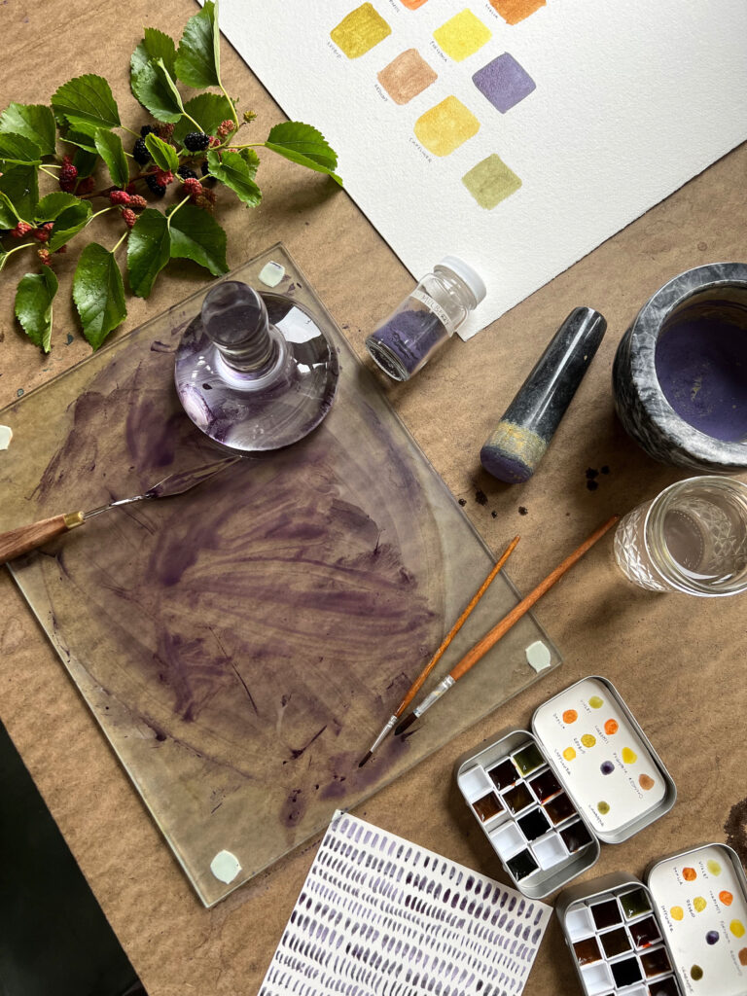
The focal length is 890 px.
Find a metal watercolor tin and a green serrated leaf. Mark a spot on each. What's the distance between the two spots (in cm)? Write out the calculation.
Metal watercolor tin: pixel (580, 784), depth ≈ 53.5 cm
Green serrated leaf: pixel (98, 293), depth ≈ 55.9 cm
Gap across the image ≈ 42.3 cm
Depth gap = 55.9 - 53.5 = 2.4 cm
Distance = sqrt(gap across the image^2 + depth gap^2) = sqrt(42.3^2 + 2.4^2) = 42.4 cm
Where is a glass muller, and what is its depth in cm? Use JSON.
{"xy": [254, 370], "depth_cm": 53.3}
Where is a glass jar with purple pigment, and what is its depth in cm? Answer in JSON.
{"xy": [425, 319], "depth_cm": 54.6}
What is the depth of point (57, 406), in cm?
56.0
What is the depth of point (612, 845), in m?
0.543
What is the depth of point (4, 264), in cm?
56.8
